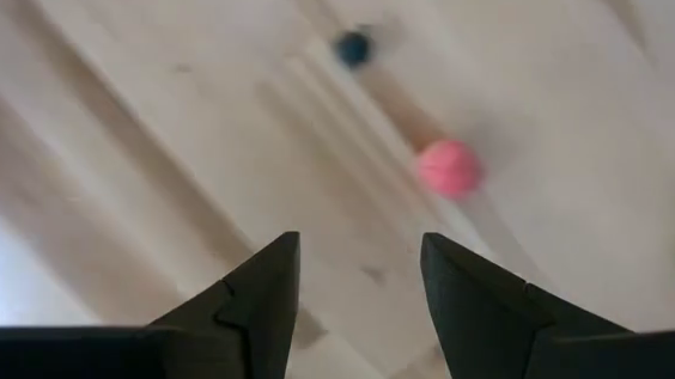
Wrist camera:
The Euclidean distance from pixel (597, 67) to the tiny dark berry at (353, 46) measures 10.8 cm.
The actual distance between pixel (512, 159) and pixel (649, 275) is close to 9.0 cm.
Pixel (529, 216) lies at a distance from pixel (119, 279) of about 20.0 cm.
